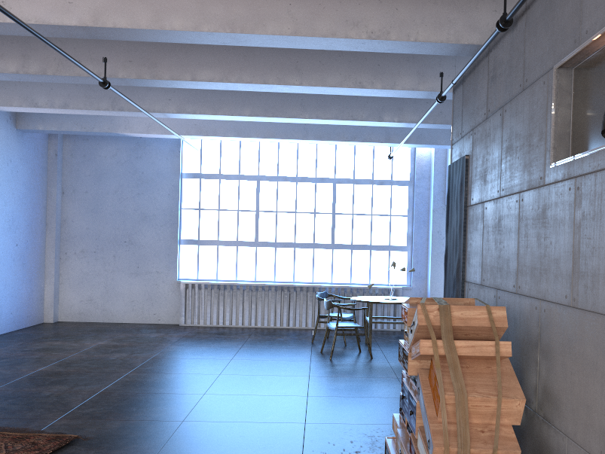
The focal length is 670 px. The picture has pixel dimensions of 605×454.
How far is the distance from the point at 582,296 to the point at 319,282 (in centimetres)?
1016

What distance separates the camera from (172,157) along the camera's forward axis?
13.4 meters

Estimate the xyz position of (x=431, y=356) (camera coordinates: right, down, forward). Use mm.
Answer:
(731, 736, 3721)

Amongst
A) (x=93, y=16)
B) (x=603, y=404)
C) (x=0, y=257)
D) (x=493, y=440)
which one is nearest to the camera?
(x=603, y=404)

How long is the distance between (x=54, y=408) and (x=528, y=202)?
4804 millimetres

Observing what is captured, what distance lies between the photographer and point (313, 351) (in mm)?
10148

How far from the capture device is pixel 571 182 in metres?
3.53

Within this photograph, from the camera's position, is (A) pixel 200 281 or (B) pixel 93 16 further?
(A) pixel 200 281

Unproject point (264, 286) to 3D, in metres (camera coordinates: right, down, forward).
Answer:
(-0.76, 1.18, 13.30)

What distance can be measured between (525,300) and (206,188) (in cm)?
992

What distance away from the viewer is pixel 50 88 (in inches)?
390

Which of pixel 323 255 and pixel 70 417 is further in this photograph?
pixel 323 255

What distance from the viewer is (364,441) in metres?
5.47

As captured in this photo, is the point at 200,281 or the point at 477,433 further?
the point at 200,281

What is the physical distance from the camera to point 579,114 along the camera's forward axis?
3.74 meters

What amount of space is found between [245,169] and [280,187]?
768mm

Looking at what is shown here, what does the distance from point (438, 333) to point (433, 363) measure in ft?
0.57

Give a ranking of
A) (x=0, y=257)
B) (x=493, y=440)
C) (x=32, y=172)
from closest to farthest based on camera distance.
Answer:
(x=493, y=440), (x=0, y=257), (x=32, y=172)

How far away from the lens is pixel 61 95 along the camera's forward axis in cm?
990

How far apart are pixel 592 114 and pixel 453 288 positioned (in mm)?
3054

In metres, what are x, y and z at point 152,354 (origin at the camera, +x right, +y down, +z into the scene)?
(-2.13, 1.83, 9.63)

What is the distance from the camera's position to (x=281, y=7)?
5988mm

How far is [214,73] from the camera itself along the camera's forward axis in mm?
7837
